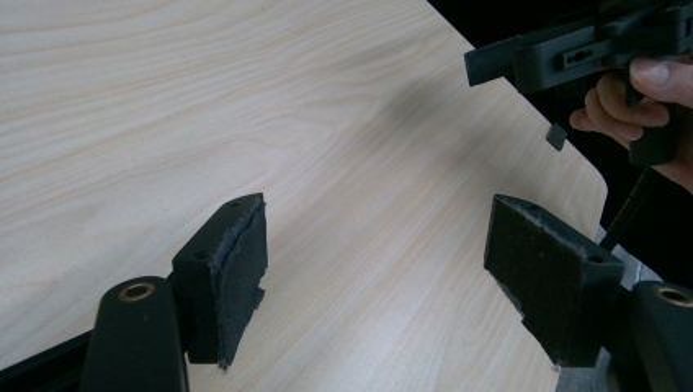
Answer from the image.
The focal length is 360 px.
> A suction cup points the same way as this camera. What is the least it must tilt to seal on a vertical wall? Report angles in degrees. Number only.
50
